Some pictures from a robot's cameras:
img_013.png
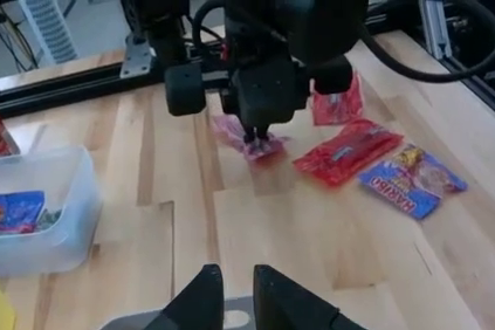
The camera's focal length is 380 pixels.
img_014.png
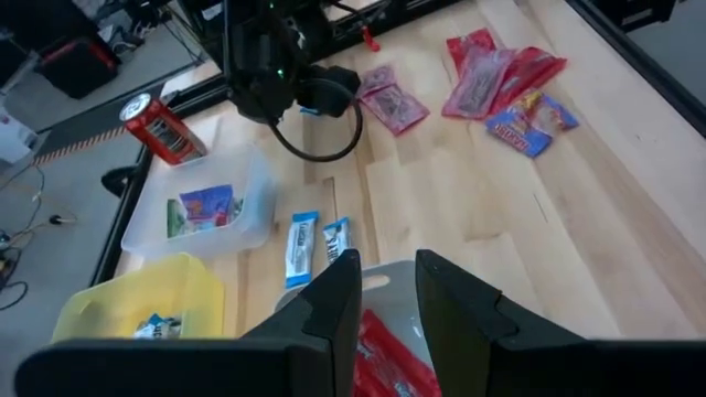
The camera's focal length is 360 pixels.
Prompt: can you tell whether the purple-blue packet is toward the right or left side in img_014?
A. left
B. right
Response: A.

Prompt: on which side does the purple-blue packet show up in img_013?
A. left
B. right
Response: B.

